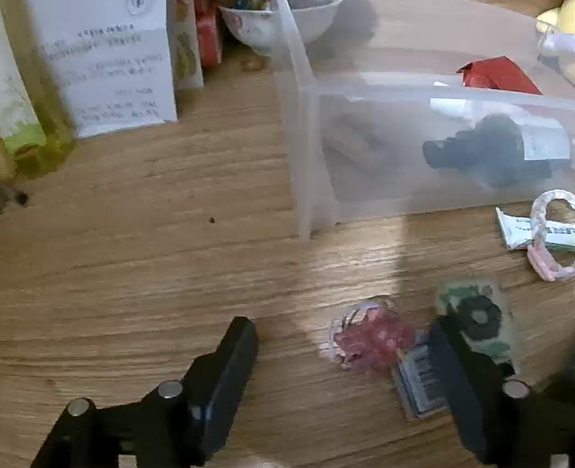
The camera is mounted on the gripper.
### Of the dark bottle at pixel [503, 146] and the paper box at pixel [107, 36], which lies nearer to the camera?
The dark bottle, it seems.

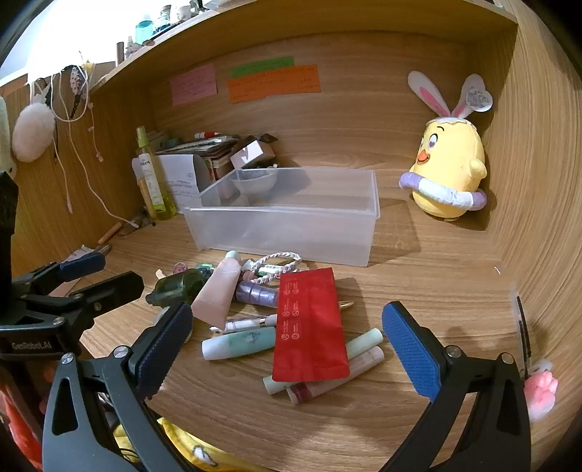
### Of the yellow plush chick at pixel [449, 171] and the pink tube at pixel [218, 291], which lies nearer to the camera?
The pink tube, it seems.

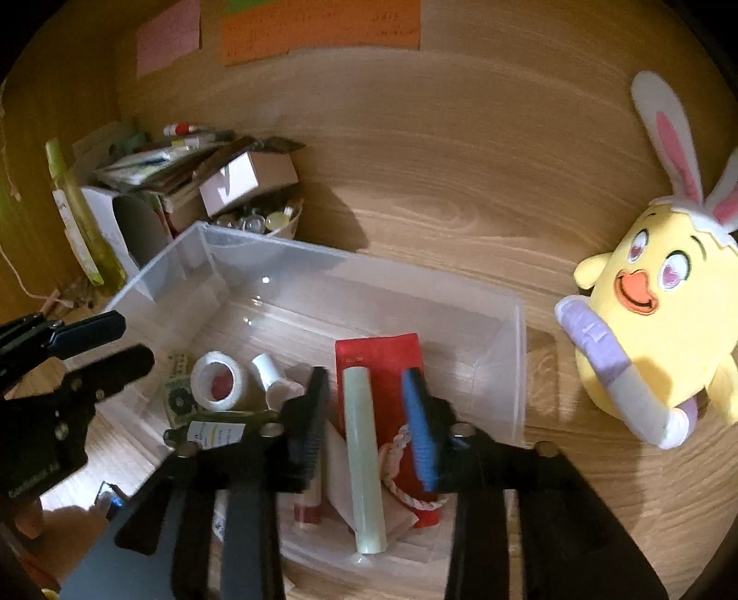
### Of the pale green stick at pixel [365, 457] and the red packet at pixel [383, 360], which lies nearer to the camera?
The pale green stick, it seems.

